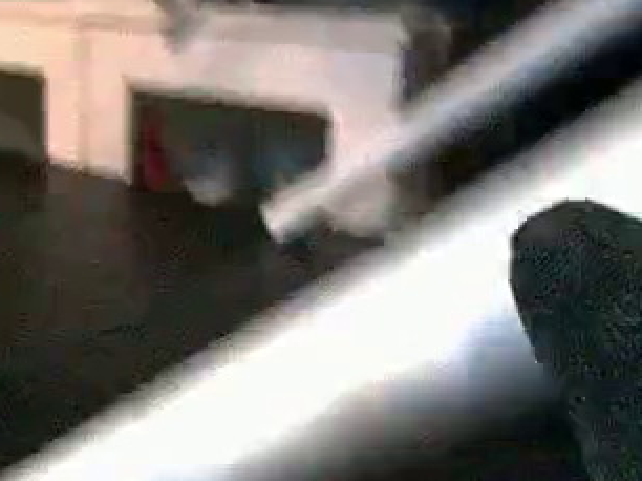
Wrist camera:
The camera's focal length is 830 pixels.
**Question:** What depth would a depth sensor at the camera report for point x=9, y=335, in inches?
**Answer:** ~18.9 in

**Question:** What depth would a depth sensor at the camera report for point x=15, y=389, in inches?
**Answer:** ~16.6 in

**Question:** What depth would a depth sensor at the camera report for point x=154, y=11, in inches?
**Answer:** ~32.4 in

**Question:** What depth would a depth sensor at the camera report for point x=498, y=471, in inches?
**Answer:** ~15.0 in

**Question:** What's the length of the vector from point x=154, y=11 to point x=498, y=471, in inches?
**Answer:** ~23.8 in

